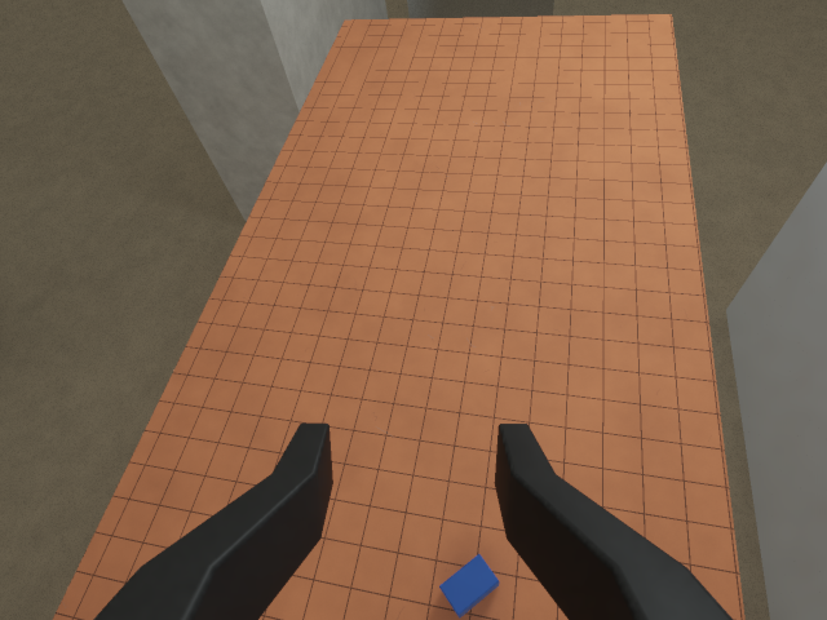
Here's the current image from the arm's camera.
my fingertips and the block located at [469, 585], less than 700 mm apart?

Yep

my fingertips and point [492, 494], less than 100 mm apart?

Nope

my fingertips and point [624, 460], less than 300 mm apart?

Nope

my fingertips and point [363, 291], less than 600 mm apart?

Yep

